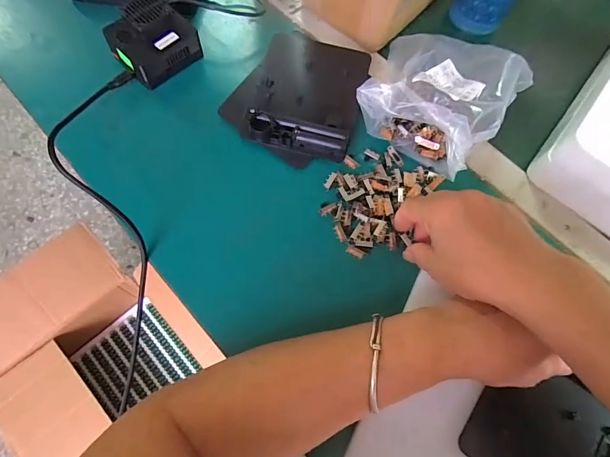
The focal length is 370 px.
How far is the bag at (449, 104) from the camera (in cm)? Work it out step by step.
Edges: (499, 46), (421, 164)
True size ≈ 14.3 cm
Apparent size = √((499 - 421)² + (164 - 46)²) = 141 px
Depth = focal length × true size / apparent size = 370 × 14.3 / 141 = 37.5 cm
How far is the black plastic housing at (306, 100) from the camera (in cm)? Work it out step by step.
Edges: (229, 96), (354, 130)
True size ≈ 13.7 cm
Apparent size = √((354 - 229)² + (130 - 96)²) = 130 px
Depth = focal length × true size / apparent size = 370 × 13.7 / 130 = 39.0 cm
